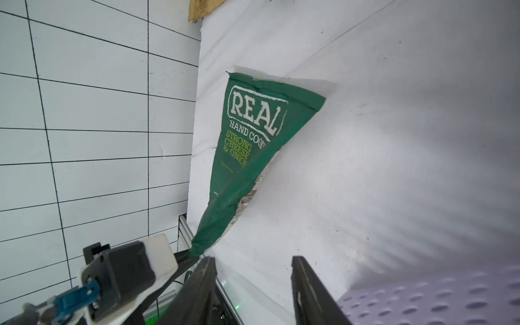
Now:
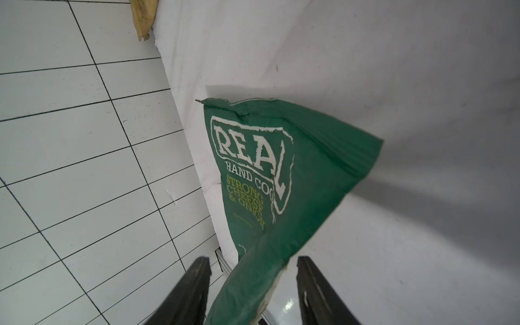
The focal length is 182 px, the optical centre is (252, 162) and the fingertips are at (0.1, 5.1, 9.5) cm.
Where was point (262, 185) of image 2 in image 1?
[254, 137]
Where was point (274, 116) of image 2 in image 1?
[278, 92]
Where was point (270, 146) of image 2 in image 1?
[269, 109]
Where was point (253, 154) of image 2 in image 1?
[256, 114]
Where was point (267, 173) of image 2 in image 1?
[261, 128]
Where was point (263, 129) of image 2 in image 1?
[269, 98]
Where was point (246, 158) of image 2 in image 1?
[249, 118]
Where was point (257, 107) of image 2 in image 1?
[269, 85]
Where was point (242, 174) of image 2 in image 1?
[241, 130]
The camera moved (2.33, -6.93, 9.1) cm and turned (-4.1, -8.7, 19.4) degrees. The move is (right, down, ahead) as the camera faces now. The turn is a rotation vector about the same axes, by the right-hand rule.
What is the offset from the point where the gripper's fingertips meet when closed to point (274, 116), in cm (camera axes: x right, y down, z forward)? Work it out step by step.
Same point in image 1: (278, 92)
Lens distortion: small, but non-square pixels can throw off triangulation
Depth by eye: about 12.1 cm
Right of the camera: about 1.4 cm
Down from the camera: about -2.8 cm
Offset = (right, down, depth) - fingertips = (1.4, -2.8, 12.1) - (0.1, 5.1, 9.5) = (1.3, -7.9, 2.6) cm
Between the fingers? no
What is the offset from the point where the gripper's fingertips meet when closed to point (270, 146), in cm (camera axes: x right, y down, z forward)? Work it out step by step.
Same point in image 1: (269, 109)
Lens distortion: small, but non-square pixels can throw off triangulation
Depth by eye: about 13.0 cm
Right of the camera = (x - centre x) * depth / focal length = (270 - 252) * 13.0 / 182 = 1.3 cm
Down from the camera = (y - centre y) * depth / focal length = (146 - 162) * 13.0 / 182 = -1.1 cm
Offset = (right, down, depth) - fingertips = (1.3, -1.1, 13.0) - (0.1, 5.1, 9.5) = (1.2, -6.2, 3.5) cm
Between the fingers? no
